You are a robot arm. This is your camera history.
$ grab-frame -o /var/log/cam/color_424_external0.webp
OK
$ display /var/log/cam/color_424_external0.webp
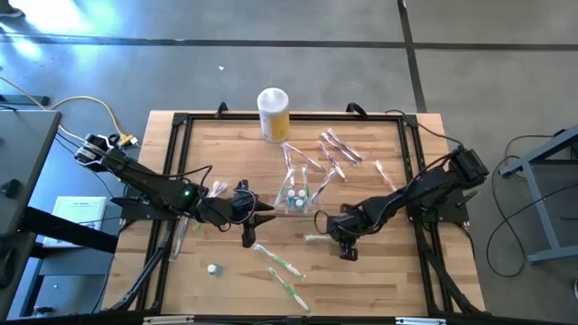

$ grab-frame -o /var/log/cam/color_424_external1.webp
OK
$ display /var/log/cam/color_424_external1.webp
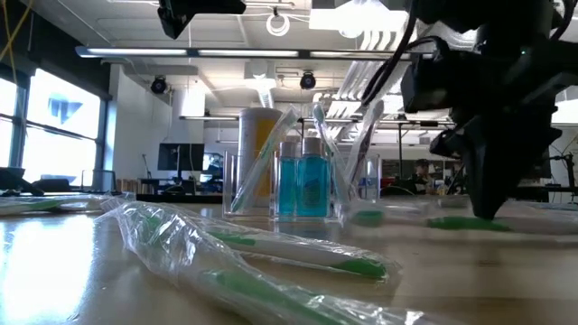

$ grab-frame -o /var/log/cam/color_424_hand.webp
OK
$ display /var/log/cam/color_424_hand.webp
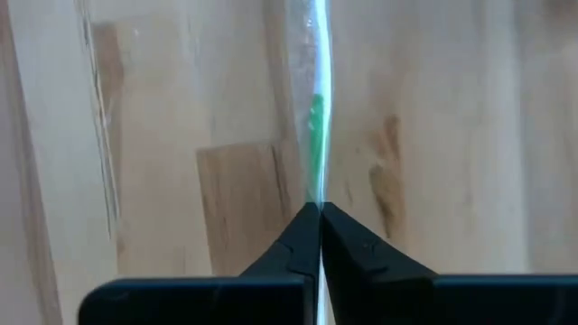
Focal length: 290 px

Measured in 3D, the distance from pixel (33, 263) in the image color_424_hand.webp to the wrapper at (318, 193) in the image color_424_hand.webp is one hundred fifty-two millimetres.
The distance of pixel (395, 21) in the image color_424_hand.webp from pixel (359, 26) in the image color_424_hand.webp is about fourteen millimetres.
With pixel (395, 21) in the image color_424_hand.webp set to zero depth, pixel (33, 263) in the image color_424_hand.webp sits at thirty-five millimetres.
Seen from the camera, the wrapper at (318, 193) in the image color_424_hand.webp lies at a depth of one hundred twenty-three millimetres.
